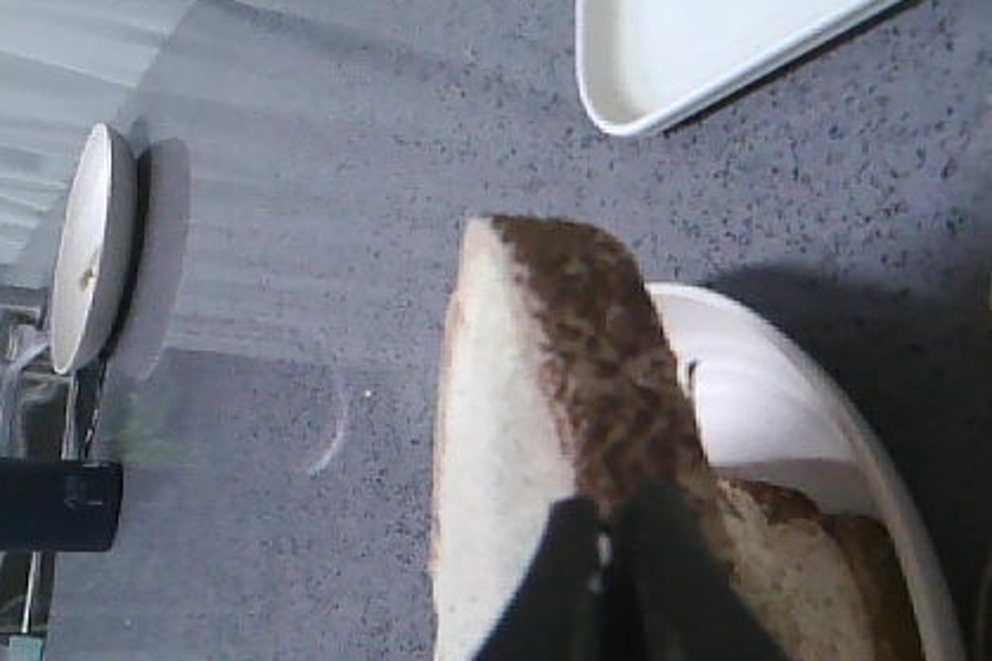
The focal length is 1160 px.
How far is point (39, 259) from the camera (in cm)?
147.6
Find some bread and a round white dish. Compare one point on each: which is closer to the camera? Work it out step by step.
Bread: pixel (562, 399), depth: about 13.5 cm
Round white dish: pixel (100, 202), depth: about 105.1 cm
Depths: 13.5 < 105.1
Closer to the camera: bread
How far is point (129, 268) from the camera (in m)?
0.972
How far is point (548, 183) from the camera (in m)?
0.398
